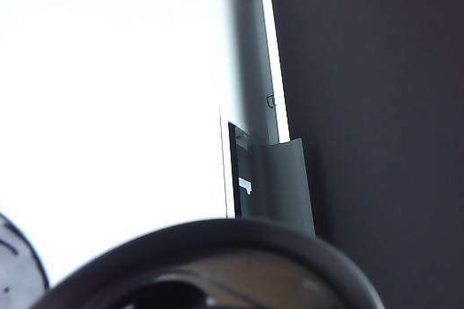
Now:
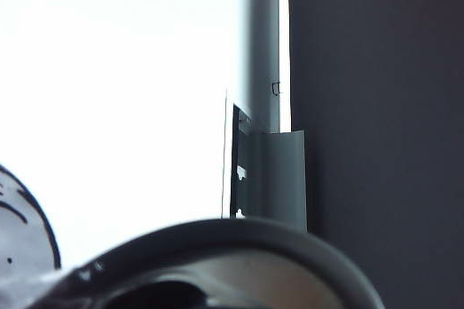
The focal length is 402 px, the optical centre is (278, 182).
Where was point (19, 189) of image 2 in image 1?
[5, 223]
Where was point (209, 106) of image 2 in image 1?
[204, 126]
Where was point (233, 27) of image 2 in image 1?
[220, 48]
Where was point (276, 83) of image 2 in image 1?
[270, 96]
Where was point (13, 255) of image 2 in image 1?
[8, 283]
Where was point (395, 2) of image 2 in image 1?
[375, 2]
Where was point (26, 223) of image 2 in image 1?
[16, 254]
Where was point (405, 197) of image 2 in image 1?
[407, 191]
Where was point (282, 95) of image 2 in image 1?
[277, 107]
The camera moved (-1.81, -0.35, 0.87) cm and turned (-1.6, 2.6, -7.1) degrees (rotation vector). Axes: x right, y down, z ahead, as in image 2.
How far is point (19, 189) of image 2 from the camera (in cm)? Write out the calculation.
Same point in image 1: (5, 223)
Lens distortion: small
Without the rotation = (5, 223) rotated by (1.6, -2.6, 7.1) degrees = (-25, 177)
Shift in x = -25 - 19 = -44 px
Pixels from centre = -25 - 278 = -303 px
Depth = (focal length · move right - pixels from centre · move ahead) / shift = (402 · (-1.81) - (-303) · 0.87) / (-44) = (-727.62 - (-263.61)) / (-44) = -464.01 / (-44) = 10.5 cm
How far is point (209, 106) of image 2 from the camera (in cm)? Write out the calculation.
Same point in image 1: (204, 126)
Lens distortion: small
Without the rotation = (204, 126) rotated by (1.6, -2.6, 7.1) degrees = (193, 104)
Shift in x = 193 - 209 = -16 px
Pixels from centre = 193 - 278 = -85 px
Depth = (focal length · move right - pixels from centre · move ahead) / shift = (402 · (-1.81) - (-85) · 0.87) / (-16) = (-727.62 - (-73.95)) / (-16) = -653.67 / (-16) = 40.9 cm
